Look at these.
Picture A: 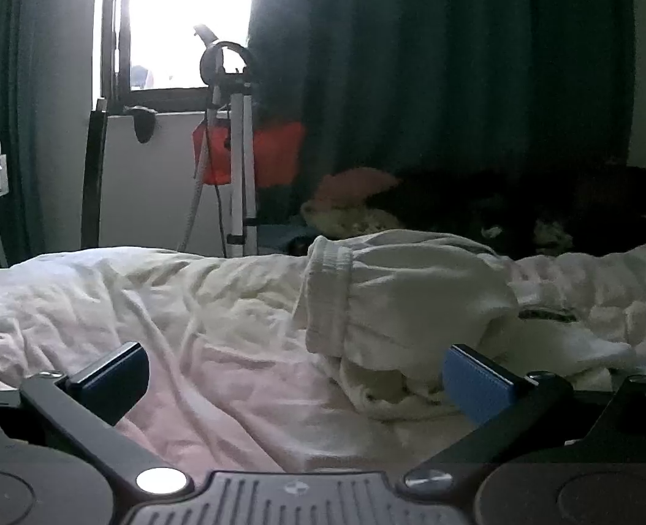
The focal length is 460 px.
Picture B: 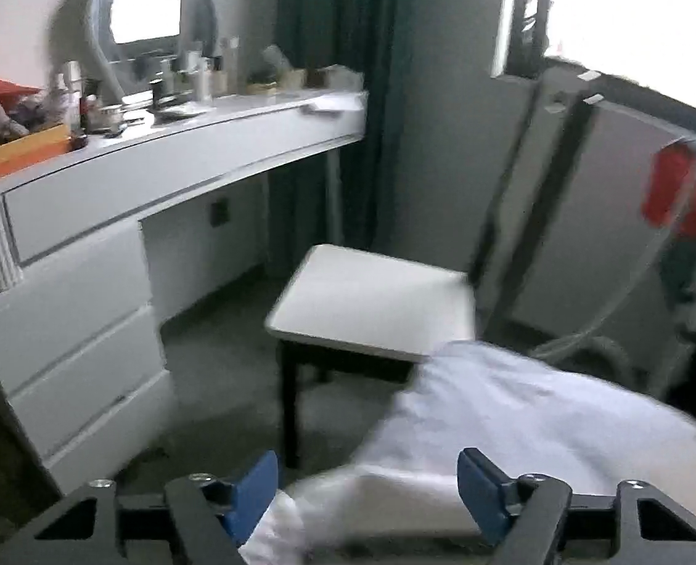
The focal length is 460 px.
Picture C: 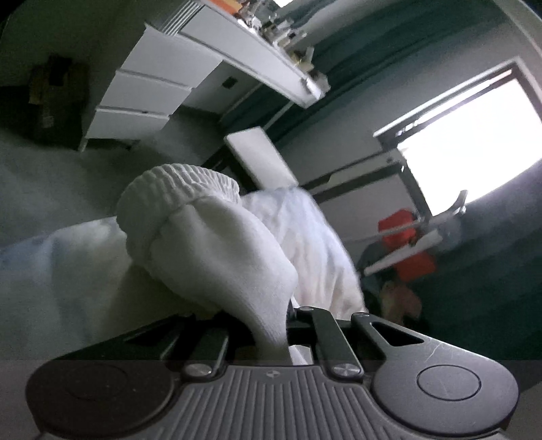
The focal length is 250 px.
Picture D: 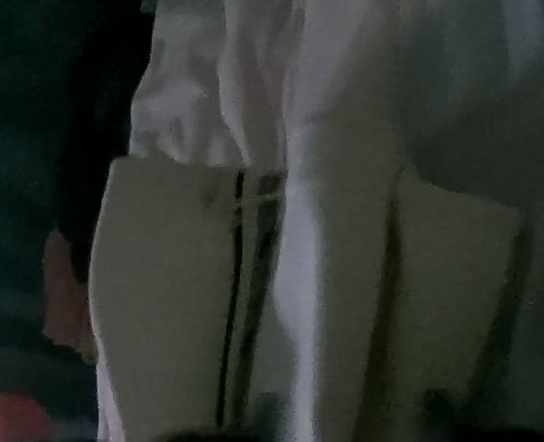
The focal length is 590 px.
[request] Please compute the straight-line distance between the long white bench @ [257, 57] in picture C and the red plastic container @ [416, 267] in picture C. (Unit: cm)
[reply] 126.0 cm
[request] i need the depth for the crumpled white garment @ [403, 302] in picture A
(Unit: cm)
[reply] 42.0 cm
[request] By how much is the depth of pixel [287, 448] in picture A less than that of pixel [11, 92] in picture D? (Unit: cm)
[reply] 95.9 cm
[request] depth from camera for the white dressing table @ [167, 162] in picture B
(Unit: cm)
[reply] 82.7 cm
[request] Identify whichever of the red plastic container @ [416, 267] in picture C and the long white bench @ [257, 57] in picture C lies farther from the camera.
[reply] the red plastic container
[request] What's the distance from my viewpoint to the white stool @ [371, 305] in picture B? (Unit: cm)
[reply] 95.1 cm
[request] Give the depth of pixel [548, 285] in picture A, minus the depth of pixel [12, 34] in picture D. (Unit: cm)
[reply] -57.4 cm
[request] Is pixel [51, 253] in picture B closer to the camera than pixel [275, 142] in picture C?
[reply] yes
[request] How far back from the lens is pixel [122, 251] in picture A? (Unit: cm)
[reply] 72.0 cm
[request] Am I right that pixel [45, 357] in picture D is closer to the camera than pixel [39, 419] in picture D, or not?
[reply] no
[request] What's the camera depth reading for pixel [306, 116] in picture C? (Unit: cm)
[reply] 158.1 cm
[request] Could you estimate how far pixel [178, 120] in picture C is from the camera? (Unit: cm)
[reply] 143.5 cm
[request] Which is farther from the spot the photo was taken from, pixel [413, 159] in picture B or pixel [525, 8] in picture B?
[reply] pixel [413, 159] in picture B
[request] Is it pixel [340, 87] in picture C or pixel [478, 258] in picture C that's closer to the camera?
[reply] pixel [478, 258] in picture C
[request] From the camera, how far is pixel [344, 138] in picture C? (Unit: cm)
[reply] 159.2 cm
